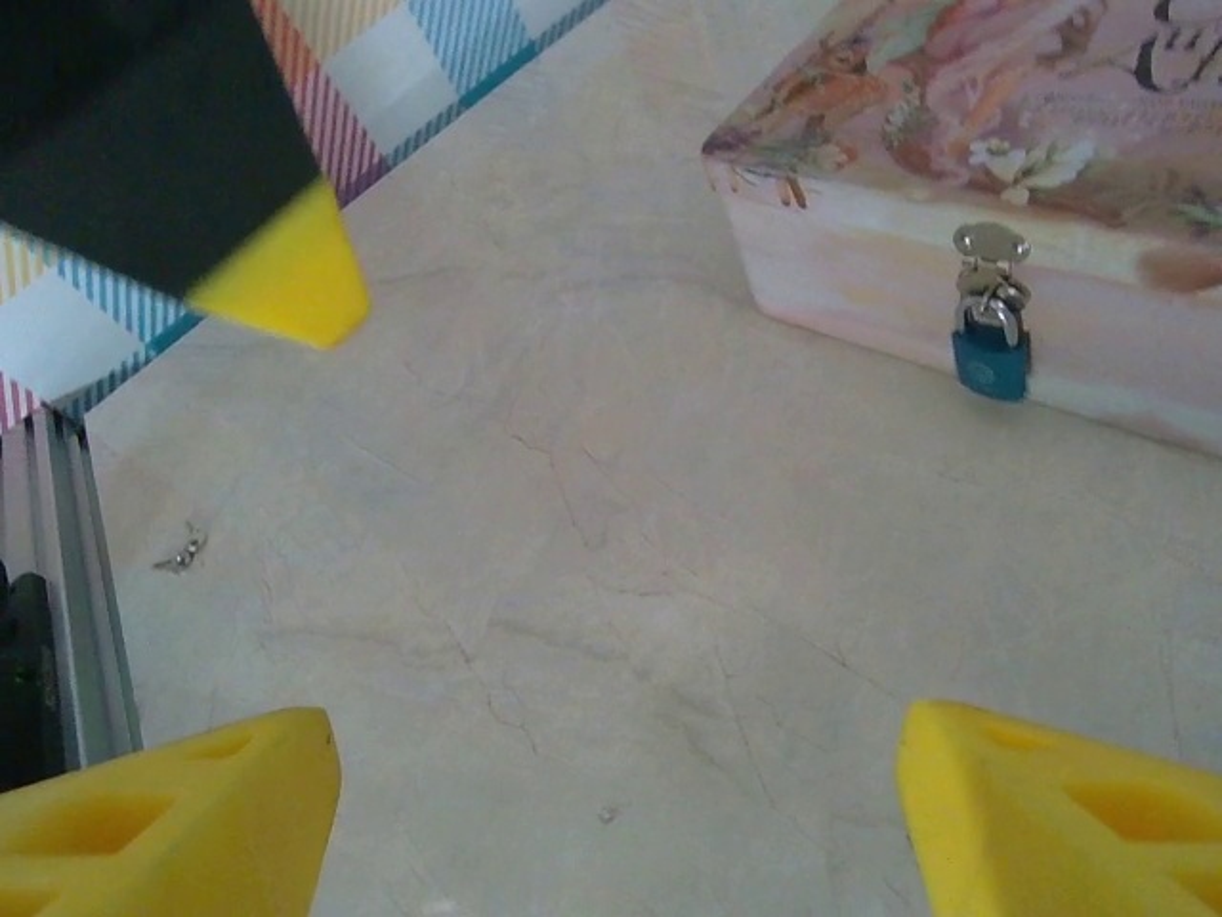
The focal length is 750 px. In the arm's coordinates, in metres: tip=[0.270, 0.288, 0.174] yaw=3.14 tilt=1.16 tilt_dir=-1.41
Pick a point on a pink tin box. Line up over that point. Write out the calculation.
Pink tin box: at (995, 117)
Going straight down, the gripper lands: below the image
Offset right in the image: about 0.112 m
Offset up in the image: about 0.212 m
Image right, in the arm's axes = (cos(yaw), sin(yaw)) = (cos(3.14), sin(3.14)) = (-1.000, 0.002)
Image up, in the arm's axes = (-sin(yaw), cos(yaw)) = (-0.002, -1.000)
Move = offset right * image right + offset up * image up = 0.112 * (-1.000, 0.002) + 0.212 * (-0.002, -1.000) = (-0.112, -0.212) m
Target = tip + move = (0.270, 0.288) + (-0.112, -0.212) = (0.158, 0.076) m
Distance to move = sqrt((-0.112)^2 + (-0.212)^2) = 0.240 m
Lined up to begin with (within 0.02 m)? 0.240 >= 0.02, so no
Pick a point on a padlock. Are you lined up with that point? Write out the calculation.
Padlock: at (991, 342)
Going straight down, the gripper lands: below the image
Offset right in the image: about 0.095 m
Offset up in the image: about 0.158 m
Image right, in the arm's axes = (cos(yaw), sin(yaw)) = (cos(3.14), sin(3.14)) = (-1.000, 0.002)
Image up, in the arm's axes = (-sin(yaw), cos(yaw)) = (-0.002, -1.000)
Move = offset right * image right + offset up * image up = 0.095 * (-1.000, 0.002) + 0.158 * (-0.002, -1.000) = (-0.095, -0.158) m
Target = tip + move = (0.270, 0.288) + (-0.095, -0.158) = (0.175, 0.130) m
Distance to move = sqrt((-0.095)^2 + (-0.158)^2) = 0.184 m
Lined up (within 0.02 m)? 0.184 >= 0.02, so no
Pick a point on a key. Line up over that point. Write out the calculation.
Key: at (180, 556)
Going straight down, the gripper lands: below the image
Offset right in the image: about -0.322 m
Offset up in the image: about 0.194 m
Image right, in the arm's axes = (cos(yaw), sin(yaw)) = (cos(3.14), sin(3.14)) = (-1.000, 0.002)
Image up, in the arm's axes = (-sin(yaw), cos(yaw)) = (-0.002, -1.000)
Move = offset right * image right + offset up * image up = -0.322 * (-1.000, 0.002) + 0.194 * (-0.002, -1.000) = (0.322, -0.195) m
Target = tip + move = (0.270, 0.288) + (0.322, -0.195) = (0.592, 0.093) m
Distance to move = sqrt(0.322^2 + (-0.195)^2) = 0.376 m
Lined up to begin with (within 0.02 m)? 0.376 >= 0.02, so no
